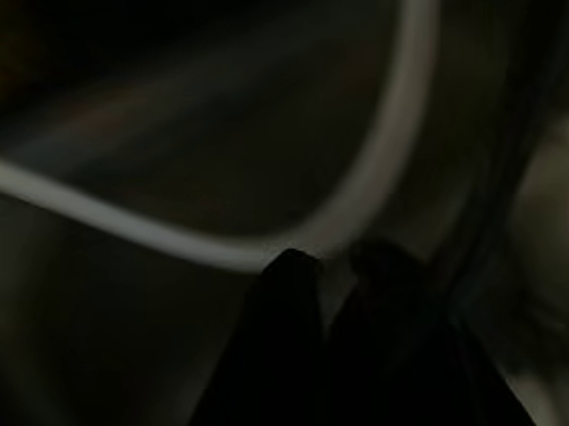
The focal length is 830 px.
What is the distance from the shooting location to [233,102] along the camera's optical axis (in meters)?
0.395

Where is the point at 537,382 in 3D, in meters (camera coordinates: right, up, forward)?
(0.148, -0.099, 0.504)

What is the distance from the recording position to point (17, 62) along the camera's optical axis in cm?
35.2

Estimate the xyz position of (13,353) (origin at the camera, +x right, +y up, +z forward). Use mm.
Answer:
(-90, -47, 279)

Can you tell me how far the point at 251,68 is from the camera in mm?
396

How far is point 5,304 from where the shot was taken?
299 millimetres

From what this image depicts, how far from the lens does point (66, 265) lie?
0.341m

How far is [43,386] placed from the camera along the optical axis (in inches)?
10.89

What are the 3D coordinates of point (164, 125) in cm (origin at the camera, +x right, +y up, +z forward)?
(-5.4, 3.9, 37.0)

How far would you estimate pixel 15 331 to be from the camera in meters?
0.294

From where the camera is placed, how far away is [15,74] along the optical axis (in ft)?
1.145

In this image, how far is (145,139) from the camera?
0.366 m
